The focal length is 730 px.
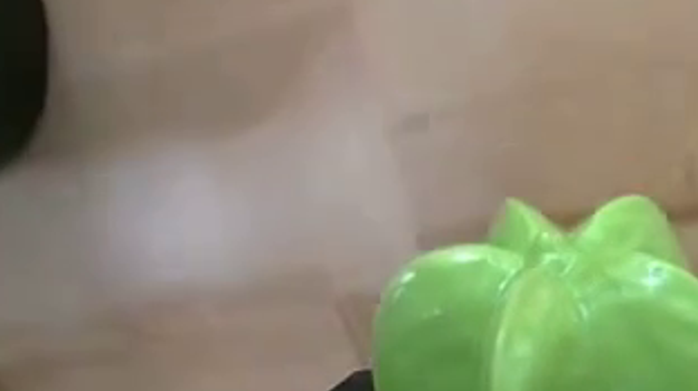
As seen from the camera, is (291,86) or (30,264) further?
(30,264)

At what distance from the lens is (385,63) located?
4.99 inches

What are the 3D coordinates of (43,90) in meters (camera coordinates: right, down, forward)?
(-0.061, -0.021, 0.165)

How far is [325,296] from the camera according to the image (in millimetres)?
147

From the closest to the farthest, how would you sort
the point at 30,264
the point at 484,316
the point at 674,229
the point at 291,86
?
the point at 484,316
the point at 674,229
the point at 291,86
the point at 30,264

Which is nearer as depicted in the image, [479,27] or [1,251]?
[479,27]

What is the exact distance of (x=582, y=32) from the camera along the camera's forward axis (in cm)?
10.9

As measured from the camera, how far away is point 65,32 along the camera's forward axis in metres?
0.158

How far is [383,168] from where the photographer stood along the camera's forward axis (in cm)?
13.3

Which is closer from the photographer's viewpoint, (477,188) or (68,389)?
(477,188)

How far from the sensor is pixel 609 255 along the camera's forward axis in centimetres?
8.0

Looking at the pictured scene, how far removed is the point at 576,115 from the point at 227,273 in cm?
8.1

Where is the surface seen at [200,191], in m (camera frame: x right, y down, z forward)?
(-0.029, 0.000, 0.154)

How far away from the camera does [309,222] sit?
0.472 feet

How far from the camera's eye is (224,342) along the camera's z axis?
0.165 meters

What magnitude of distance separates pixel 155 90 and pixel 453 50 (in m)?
0.062

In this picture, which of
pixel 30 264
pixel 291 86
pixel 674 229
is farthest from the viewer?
pixel 30 264

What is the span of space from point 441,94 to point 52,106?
0.286 ft

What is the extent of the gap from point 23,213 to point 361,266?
0.086 m

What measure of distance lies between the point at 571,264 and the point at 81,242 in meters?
0.127

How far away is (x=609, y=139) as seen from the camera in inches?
4.39

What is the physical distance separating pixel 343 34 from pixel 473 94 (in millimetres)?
25

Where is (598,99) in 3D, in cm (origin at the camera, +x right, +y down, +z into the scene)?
(3.9, -1.5, 11.1)
